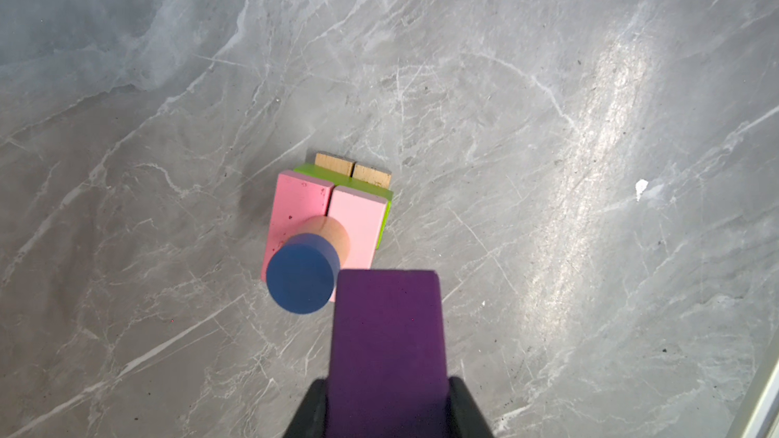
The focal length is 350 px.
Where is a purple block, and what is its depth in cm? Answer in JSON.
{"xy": [387, 381], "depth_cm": 8.7}
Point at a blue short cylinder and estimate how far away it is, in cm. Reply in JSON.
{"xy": [304, 266], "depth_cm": 14.9}
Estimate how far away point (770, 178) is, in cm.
22.8
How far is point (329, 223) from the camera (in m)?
0.181
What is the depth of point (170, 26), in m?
0.237
